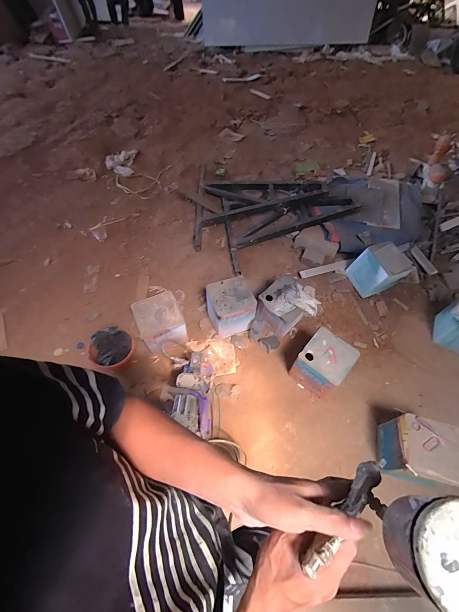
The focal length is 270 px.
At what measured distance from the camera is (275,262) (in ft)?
6.298

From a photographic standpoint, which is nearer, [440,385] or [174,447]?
[174,447]

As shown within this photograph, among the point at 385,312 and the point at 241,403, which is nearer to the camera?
the point at 241,403

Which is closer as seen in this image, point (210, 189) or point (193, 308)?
point (193, 308)

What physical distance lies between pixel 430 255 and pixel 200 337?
178.1 cm

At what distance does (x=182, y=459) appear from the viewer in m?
0.329

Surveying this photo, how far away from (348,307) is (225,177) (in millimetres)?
1552

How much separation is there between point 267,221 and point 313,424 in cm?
145.1

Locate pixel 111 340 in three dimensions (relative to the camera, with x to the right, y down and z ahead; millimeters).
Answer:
(-636, 184, 1467)

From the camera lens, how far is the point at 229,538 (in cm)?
54.4

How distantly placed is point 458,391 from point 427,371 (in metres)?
0.161

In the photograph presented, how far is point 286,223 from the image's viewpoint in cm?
212.8

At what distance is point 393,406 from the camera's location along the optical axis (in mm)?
1441

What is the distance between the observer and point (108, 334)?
1.473 metres

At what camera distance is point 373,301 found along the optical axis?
179.2 cm

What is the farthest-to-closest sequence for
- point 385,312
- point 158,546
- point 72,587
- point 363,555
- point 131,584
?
point 385,312, point 363,555, point 158,546, point 131,584, point 72,587

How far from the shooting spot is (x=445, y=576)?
0.605ft

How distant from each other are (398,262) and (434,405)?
0.807 meters

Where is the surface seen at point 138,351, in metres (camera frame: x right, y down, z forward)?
(-0.531, 0.266, 1.586)

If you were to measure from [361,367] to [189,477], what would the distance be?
4.893 ft

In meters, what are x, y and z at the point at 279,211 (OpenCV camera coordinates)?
(0.377, -0.719, 2.069)

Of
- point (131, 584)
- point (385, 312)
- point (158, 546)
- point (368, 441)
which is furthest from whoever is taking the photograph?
point (385, 312)

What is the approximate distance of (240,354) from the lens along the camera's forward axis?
63.35 inches
